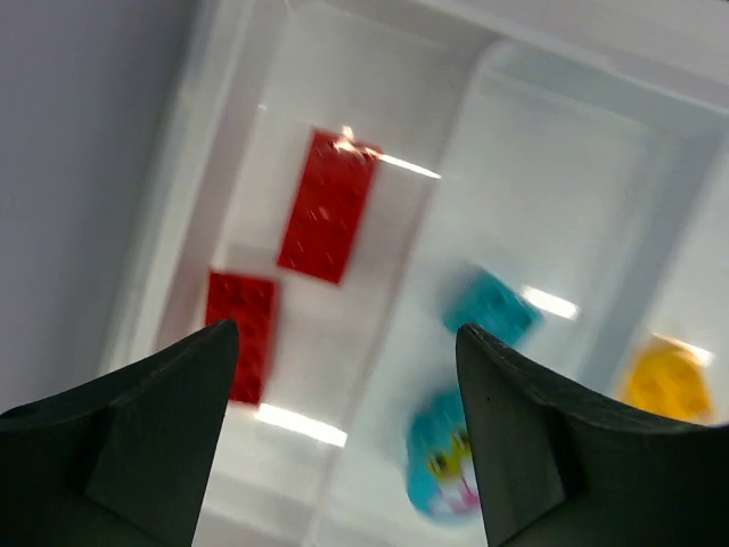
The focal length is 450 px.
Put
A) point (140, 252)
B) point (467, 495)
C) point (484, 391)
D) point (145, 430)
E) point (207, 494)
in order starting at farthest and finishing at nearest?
point (207, 494) → point (140, 252) → point (467, 495) → point (484, 391) → point (145, 430)

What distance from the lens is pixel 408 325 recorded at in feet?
0.721

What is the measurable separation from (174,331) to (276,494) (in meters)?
0.103

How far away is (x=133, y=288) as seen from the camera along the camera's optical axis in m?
0.219

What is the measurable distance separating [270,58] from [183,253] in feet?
0.325

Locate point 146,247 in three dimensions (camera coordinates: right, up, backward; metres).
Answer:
(-0.104, 0.016, -0.217)

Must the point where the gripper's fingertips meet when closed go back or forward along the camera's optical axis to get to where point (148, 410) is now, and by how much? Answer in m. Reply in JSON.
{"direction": "back", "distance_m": 0.061}

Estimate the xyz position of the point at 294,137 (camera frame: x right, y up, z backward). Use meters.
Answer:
(-0.031, 0.067, -0.209)

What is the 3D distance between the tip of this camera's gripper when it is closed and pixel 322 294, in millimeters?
72

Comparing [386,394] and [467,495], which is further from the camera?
[386,394]

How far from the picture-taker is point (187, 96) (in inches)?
8.09

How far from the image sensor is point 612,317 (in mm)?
213

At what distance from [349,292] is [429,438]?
0.077m

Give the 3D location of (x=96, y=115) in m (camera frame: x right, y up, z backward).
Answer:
(-0.122, 0.077, -0.204)

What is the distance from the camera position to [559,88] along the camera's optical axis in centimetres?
19.8

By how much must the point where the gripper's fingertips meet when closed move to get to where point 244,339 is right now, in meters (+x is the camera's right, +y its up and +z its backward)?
(-0.048, -0.010, -0.059)

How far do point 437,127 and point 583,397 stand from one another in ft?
0.499

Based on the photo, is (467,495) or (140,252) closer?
(467,495)

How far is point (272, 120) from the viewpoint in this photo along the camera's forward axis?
208 millimetres

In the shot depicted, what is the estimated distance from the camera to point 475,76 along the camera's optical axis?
0.200 m

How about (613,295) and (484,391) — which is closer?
(484,391)

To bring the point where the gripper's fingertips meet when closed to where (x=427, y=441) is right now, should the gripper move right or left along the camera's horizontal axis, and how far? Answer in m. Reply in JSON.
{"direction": "right", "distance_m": 0.036}

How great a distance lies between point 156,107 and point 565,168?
0.649 feet

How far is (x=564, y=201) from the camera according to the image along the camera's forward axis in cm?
20.6

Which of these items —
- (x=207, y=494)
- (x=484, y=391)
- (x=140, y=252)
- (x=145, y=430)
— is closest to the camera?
(x=145, y=430)

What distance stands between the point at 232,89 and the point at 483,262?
142 millimetres

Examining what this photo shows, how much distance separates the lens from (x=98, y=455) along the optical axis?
0.072 metres
